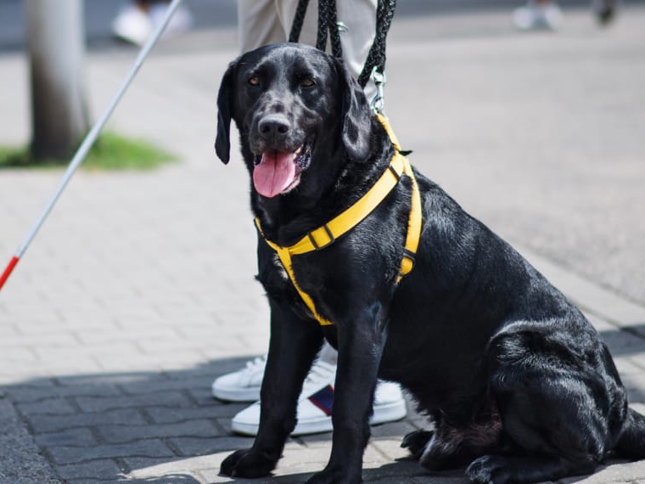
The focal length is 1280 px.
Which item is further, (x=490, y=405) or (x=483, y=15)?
(x=483, y=15)

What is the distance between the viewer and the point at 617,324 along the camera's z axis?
16.1 feet

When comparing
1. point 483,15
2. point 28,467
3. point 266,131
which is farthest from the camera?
point 483,15

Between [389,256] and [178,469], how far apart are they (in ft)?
2.90

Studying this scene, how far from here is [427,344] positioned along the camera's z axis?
335 cm

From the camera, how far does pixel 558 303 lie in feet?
11.2

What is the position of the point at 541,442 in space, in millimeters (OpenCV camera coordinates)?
(553, 509, 3315)

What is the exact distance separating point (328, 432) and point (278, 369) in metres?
0.57

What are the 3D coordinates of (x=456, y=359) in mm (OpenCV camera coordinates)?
(343, 304, 3355)

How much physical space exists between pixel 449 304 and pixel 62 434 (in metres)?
1.26

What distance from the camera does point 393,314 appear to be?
3.33 metres

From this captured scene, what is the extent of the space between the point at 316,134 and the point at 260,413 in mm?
803

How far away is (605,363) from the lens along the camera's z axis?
338 centimetres

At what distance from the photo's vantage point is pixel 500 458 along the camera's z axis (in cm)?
337

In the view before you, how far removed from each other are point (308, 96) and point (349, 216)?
1.03ft

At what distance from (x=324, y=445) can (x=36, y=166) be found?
13.8 ft

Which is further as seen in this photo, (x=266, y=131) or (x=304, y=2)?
(x=304, y=2)

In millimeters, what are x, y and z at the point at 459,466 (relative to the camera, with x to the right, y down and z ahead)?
(371, 612, 3542)

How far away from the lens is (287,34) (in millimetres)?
3872

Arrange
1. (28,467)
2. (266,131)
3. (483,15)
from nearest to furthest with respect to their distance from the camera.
(266,131), (28,467), (483,15)

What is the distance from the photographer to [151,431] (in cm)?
382

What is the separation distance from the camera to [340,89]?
10.4 feet
